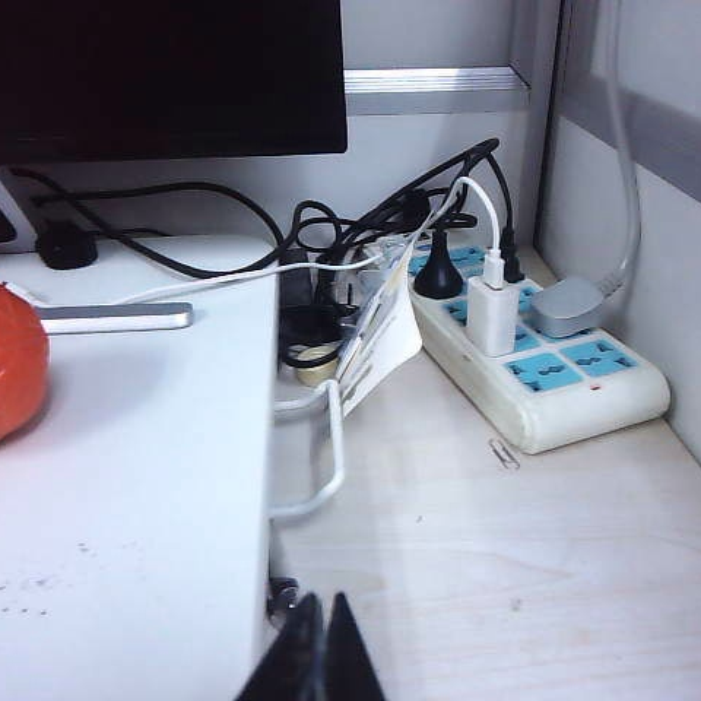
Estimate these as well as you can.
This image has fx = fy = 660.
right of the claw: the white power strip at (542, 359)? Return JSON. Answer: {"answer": true}
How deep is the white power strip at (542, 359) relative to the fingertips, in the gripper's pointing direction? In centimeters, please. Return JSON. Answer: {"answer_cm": 28.7}
